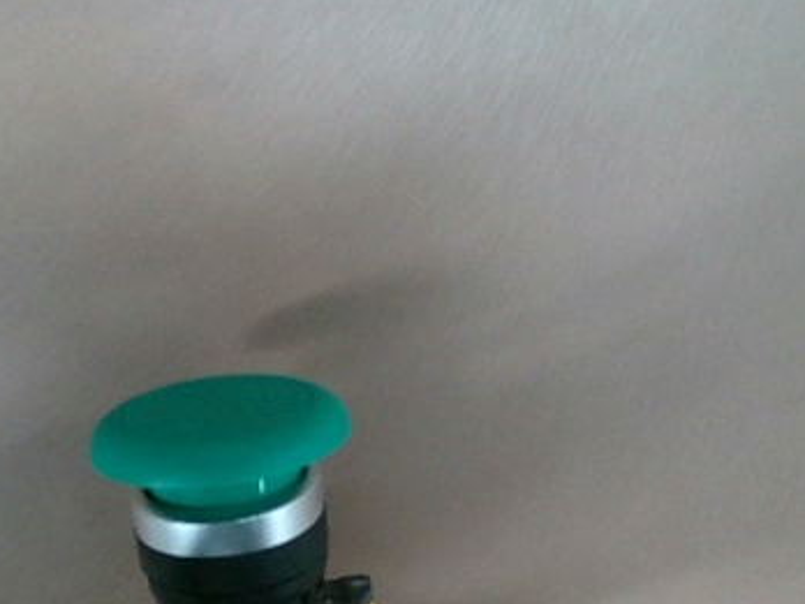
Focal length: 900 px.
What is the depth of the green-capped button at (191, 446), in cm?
13.5
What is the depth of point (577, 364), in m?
0.168
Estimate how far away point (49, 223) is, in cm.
16.1
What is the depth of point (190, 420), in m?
0.137
